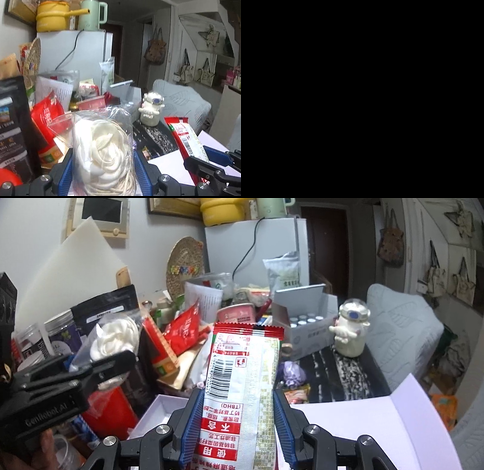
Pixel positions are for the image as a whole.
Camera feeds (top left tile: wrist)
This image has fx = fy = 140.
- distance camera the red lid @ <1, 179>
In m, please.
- It's about 0.104 m away.
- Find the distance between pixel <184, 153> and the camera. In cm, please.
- Depth: 14.4 cm.
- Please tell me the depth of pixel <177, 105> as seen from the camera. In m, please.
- 0.687 m or so.
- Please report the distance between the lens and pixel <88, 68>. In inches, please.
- Depth: 34.6 in.
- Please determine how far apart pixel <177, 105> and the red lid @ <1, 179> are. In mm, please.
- It comes to 753 mm.
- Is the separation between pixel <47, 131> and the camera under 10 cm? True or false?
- False
